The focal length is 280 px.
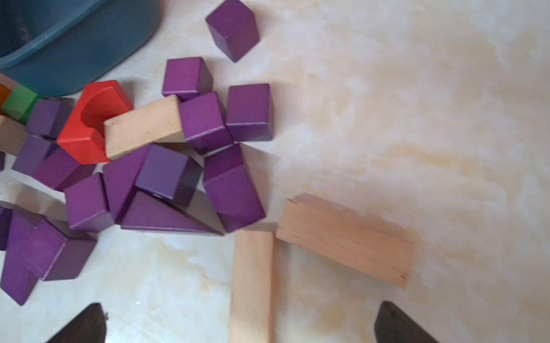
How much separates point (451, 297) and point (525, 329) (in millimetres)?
34

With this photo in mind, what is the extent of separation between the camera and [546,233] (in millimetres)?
181

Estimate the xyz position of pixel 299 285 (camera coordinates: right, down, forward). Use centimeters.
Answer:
(1.4, 6.6, 18.1)

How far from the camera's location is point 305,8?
0.241 metres

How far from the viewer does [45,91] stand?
21.7 cm

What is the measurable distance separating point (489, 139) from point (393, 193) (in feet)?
0.224

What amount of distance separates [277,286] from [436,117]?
150 millimetres

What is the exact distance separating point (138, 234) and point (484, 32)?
0.286 m

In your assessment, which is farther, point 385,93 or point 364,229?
point 385,93

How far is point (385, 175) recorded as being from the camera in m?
0.196

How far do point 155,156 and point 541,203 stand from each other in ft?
0.774

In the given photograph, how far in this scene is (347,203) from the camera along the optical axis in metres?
0.193

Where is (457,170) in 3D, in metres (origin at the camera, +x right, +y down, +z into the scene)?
(0.113, -0.001, 0.194)

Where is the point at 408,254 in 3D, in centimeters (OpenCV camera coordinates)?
(7.2, 4.2, 16.8)

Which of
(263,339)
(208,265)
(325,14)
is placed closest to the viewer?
(263,339)

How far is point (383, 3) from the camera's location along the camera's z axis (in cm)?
23.5

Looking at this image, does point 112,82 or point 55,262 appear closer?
point 55,262

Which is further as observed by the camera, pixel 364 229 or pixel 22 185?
pixel 22 185

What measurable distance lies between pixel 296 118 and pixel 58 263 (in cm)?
19.3

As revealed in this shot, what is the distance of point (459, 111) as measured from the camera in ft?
0.672

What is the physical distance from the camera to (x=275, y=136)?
21.0cm

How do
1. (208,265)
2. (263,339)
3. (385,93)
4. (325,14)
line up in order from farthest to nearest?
(325,14) → (385,93) → (208,265) → (263,339)

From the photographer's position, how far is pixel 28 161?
0.685 feet
